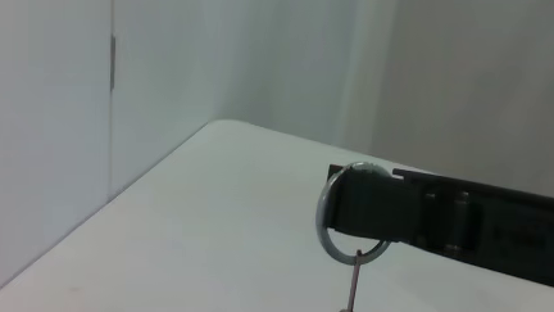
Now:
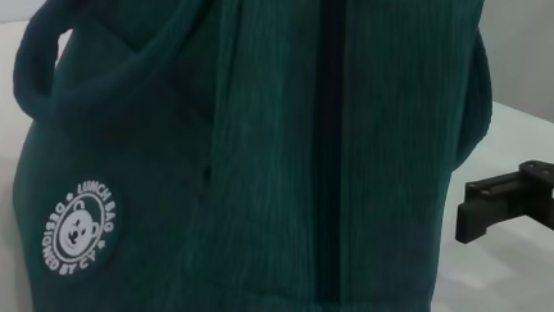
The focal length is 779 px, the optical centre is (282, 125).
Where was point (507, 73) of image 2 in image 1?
[518, 72]
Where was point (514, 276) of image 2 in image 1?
out of view
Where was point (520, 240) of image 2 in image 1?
out of view
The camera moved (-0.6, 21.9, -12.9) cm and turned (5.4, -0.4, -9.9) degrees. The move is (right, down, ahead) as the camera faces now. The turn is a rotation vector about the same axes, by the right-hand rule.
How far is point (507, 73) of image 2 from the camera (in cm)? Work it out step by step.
Same point in image 1: (518, 72)
Lens distortion: small
With the camera's turn undone = (518, 72) rotated by (-5.4, 0.4, 9.9) degrees = (523, 187)
Shift in y = 187 - 73 = 114 px
Pixels from centre = 187 - 125 = 62 px
Depth = (focal length * move down - pixels from centre * move ahead) / shift = (779 * 21.9 - 62 * (-12.9)) / 114 = (17060.1 - (-799.8)) / 114 = 17859.9 / 114 = 156.7 cm
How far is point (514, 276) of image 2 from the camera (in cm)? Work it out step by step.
Same point in image 1: out of view, so can't triangulate
Estimated depth ≈ 48.7 cm
